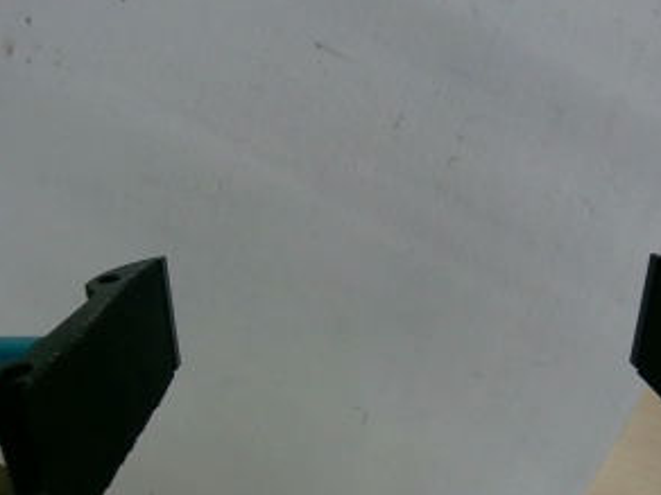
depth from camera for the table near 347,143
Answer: 20.5 cm.
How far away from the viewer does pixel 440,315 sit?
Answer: 21.0 cm.
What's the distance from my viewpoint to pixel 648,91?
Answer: 19.1 cm.
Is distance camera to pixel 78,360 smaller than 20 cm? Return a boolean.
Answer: True
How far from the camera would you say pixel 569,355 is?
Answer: 20.7 cm.
